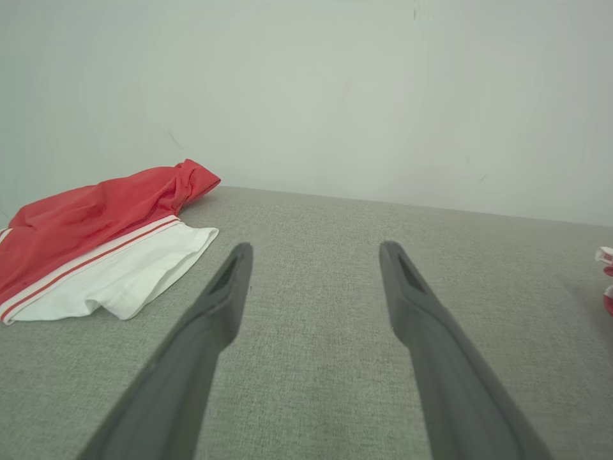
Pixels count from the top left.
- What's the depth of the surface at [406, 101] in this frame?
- Looks like 20.7 inches.
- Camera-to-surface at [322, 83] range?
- Estimated at 20.8 inches.
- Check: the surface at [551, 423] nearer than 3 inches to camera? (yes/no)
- no
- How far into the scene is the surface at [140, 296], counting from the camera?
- Close to 9.1 inches.
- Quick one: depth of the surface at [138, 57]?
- I'd say 21.2 inches.
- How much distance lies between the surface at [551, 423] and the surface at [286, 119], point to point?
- Just about 20.8 inches.
